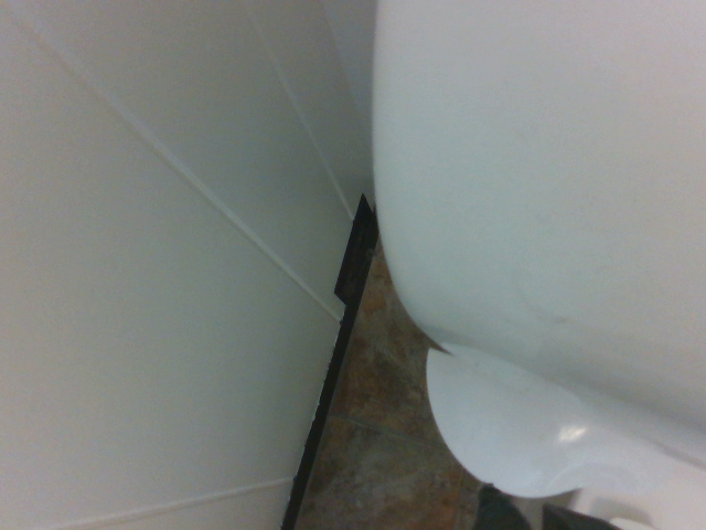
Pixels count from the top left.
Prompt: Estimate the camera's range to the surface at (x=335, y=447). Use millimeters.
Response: About 880 mm

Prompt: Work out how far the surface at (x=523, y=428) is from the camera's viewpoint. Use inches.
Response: About 6.8 in

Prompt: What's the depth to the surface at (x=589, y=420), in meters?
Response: About 0.166 m

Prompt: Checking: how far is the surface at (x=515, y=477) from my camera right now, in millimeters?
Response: About 173 mm

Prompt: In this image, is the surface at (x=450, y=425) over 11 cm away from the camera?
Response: Yes

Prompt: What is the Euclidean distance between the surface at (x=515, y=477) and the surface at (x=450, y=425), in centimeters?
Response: About 2.0 cm

